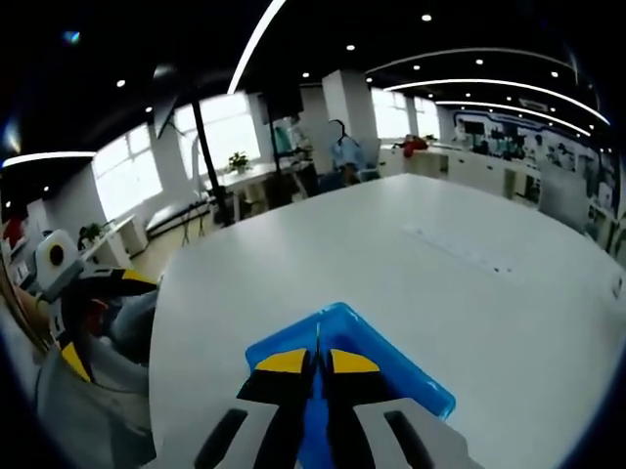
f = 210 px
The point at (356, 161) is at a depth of 200 cm.
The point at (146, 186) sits 300 cm from the camera.
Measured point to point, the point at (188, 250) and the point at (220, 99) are 424 cm apart.
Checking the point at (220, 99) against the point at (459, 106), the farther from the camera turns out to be the point at (459, 106).
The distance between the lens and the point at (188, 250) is 57 cm.
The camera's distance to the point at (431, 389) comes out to 12 cm.
